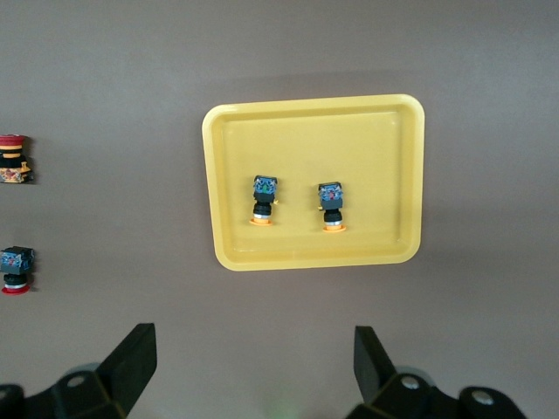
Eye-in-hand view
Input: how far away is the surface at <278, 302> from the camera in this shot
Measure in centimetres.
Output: Close to 60.3 centimetres.
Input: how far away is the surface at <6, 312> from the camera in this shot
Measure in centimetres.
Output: Close to 62.1 centimetres.
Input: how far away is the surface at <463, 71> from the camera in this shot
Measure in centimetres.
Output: Close to 51.0 centimetres.
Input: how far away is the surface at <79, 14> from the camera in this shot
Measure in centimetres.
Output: Close to 50.6 centimetres.
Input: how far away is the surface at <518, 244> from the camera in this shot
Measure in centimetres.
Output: Close to 56.8 centimetres.
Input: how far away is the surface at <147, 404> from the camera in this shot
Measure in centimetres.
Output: Close to 65.9 centimetres.
